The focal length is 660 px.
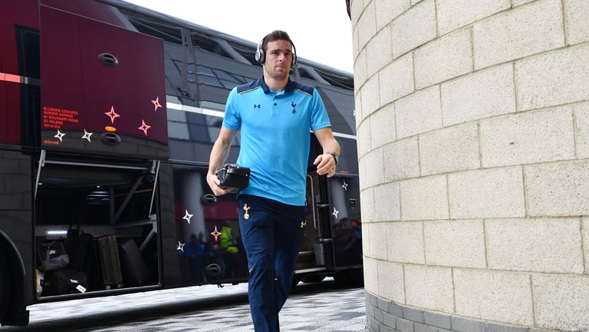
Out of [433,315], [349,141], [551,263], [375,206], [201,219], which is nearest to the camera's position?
[551,263]

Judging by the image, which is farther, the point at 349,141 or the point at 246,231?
the point at 349,141

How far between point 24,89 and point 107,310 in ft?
15.2

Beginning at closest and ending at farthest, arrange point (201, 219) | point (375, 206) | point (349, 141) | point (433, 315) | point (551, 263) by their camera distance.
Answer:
point (551, 263) → point (433, 315) → point (375, 206) → point (201, 219) → point (349, 141)

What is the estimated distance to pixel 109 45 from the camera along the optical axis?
6.90 metres

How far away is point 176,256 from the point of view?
23.9 ft

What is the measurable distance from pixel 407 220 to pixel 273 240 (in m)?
0.74

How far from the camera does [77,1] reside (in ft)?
22.2

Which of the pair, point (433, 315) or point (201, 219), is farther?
point (201, 219)

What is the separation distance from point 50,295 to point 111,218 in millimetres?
1386

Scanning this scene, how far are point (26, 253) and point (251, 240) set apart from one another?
3286 mm

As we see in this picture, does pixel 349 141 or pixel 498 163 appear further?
pixel 349 141

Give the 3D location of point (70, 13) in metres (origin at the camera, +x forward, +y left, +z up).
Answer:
(6.60, 2.23, 1.51)

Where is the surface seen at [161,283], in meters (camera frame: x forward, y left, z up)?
(7.09, 1.42, -1.26)

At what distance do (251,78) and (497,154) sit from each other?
6.38 meters

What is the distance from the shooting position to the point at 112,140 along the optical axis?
675cm

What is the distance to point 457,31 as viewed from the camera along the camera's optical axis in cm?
315

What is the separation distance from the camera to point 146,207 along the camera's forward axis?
24.4ft

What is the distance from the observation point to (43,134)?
20.2 ft

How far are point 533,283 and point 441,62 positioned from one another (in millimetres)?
1158

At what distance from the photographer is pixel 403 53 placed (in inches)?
141

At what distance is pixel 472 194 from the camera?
3045mm

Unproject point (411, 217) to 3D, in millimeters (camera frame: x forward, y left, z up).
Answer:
(3496, -616, -273)
